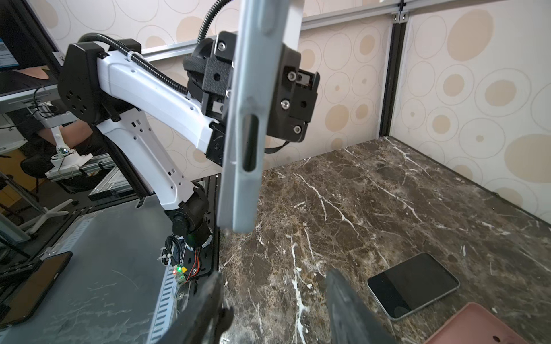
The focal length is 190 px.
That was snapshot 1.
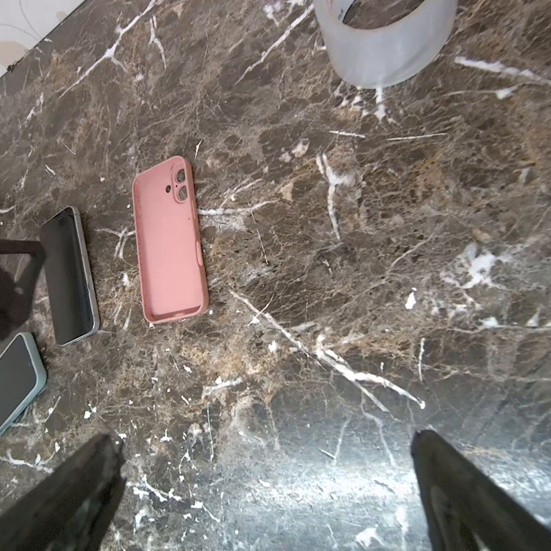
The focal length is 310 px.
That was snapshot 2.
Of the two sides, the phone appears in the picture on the left.
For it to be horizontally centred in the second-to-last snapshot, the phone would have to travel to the left.
